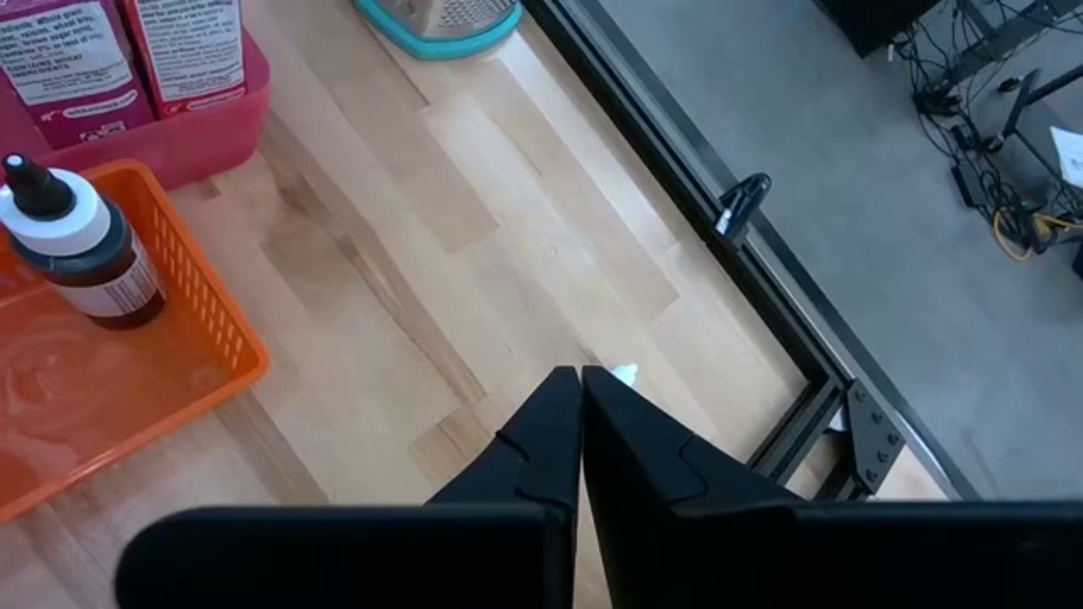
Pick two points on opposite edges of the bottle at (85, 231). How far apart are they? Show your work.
True size ≈ 3.5 cm
Endpoints: (44, 276), (111, 203)
Apparent size = √((111 - 44)² + (276 - 203)²) = 99 px
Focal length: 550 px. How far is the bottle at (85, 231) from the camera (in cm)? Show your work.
Depth = focal length · true size / apparent size = 550 · 3.5 / 99 = 19.4 cm
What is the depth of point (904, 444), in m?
0.41
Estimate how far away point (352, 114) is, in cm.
35.0
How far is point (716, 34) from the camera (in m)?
2.00
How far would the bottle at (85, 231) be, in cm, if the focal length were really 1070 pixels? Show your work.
Depth = focal length · true size / apparent size = 1070 · 3.5 / 99 = 37.8 cm
